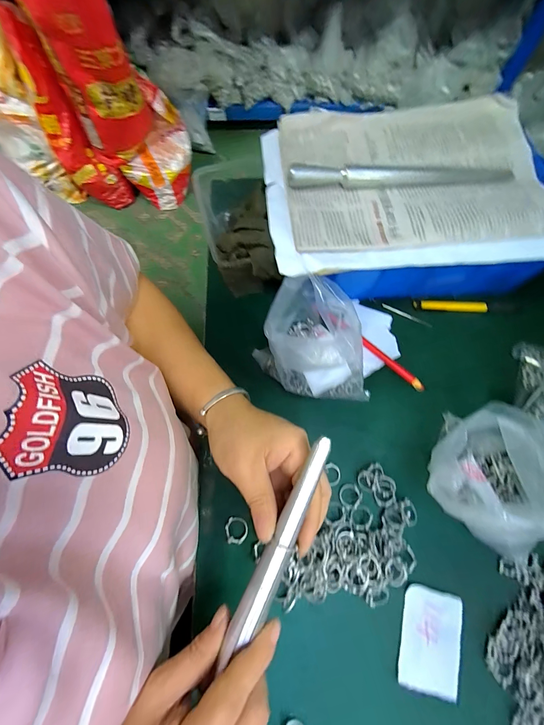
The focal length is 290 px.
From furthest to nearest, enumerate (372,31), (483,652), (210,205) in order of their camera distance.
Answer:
1. (372,31)
2. (210,205)
3. (483,652)

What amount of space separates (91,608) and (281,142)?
0.444m

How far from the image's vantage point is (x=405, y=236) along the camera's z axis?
28.9 cm

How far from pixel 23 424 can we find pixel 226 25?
1877 millimetres

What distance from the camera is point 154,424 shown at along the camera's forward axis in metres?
0.227

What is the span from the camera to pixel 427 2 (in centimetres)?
103.2

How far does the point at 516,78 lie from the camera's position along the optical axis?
48.37 inches

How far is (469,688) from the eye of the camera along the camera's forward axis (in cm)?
24.9

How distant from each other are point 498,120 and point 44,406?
50.4cm

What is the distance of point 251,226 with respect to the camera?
0.332 meters

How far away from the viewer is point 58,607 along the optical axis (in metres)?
0.137

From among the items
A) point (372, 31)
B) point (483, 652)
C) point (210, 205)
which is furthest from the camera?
point (372, 31)

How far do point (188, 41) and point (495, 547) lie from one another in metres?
2.050

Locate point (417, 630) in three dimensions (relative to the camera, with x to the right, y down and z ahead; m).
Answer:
(0.132, 0.244, 0.261)

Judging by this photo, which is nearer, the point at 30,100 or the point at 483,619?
the point at 483,619

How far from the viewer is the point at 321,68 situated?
4.300ft

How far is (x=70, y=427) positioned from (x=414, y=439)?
31.6 cm

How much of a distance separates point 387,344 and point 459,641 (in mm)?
292

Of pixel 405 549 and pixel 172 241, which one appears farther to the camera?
pixel 172 241

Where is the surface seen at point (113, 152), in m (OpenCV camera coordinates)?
(-0.717, -0.949, 1.297)

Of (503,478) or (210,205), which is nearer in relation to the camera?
(503,478)

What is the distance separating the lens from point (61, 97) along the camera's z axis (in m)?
1.142

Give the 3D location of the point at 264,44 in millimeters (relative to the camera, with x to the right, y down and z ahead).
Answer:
(-32, -1440, 1298)
